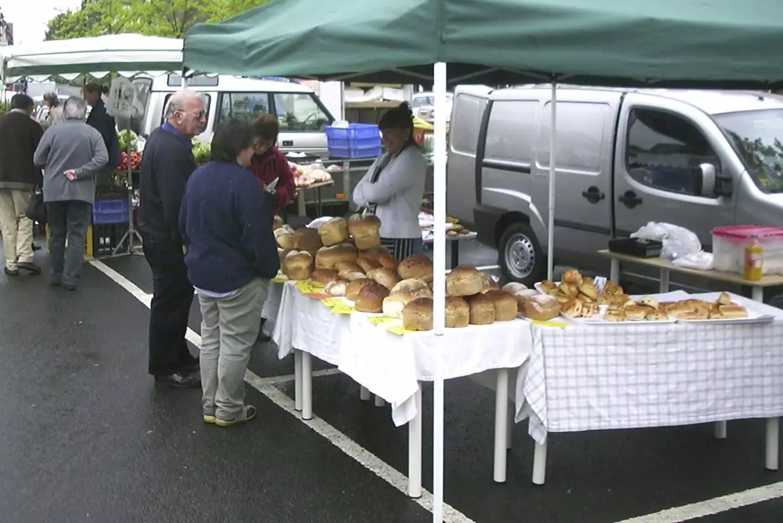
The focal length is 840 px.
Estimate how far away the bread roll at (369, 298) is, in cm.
431.6
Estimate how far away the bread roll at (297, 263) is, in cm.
508.6
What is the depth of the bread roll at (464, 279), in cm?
410.9
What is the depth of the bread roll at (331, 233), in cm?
534.0
